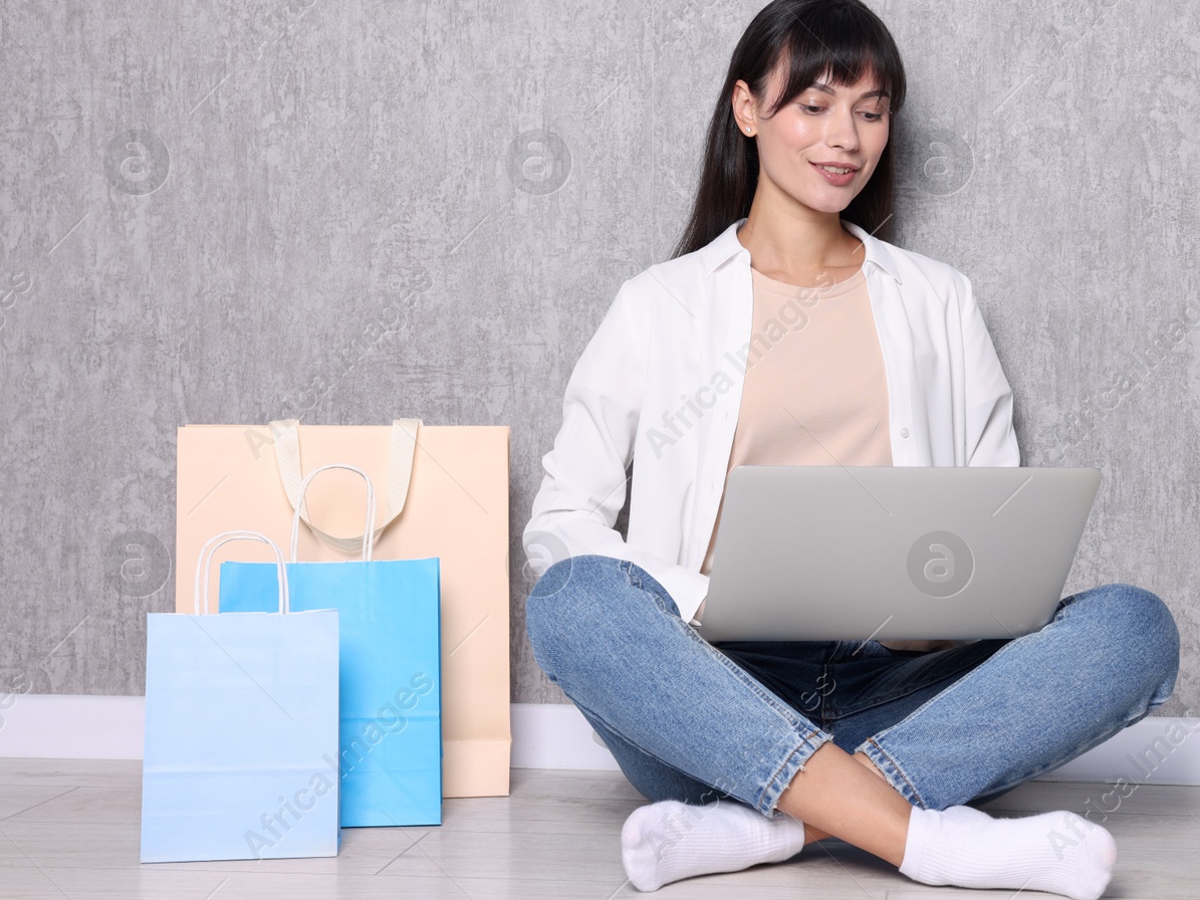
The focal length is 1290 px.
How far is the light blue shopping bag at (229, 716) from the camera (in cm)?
156.0
